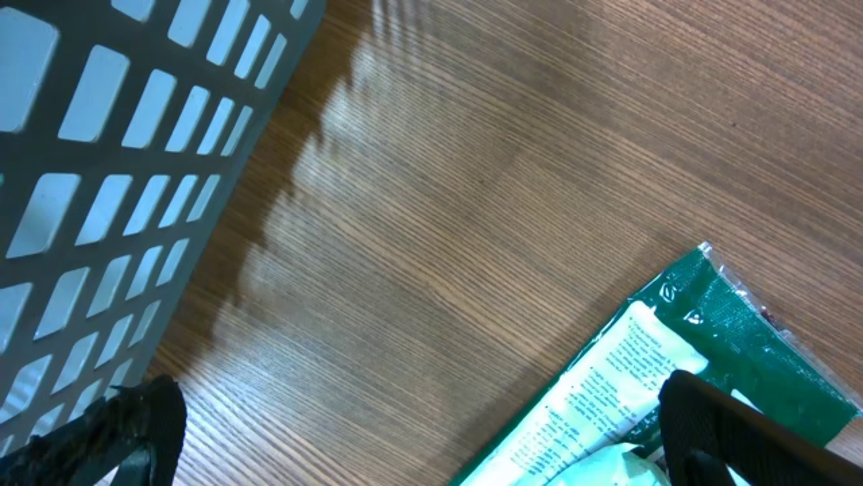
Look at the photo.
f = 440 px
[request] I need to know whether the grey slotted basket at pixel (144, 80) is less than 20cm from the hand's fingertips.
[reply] yes
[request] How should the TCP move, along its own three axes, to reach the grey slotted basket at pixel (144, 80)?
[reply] 9.2cm left, 5.8cm up, 7.8cm forward
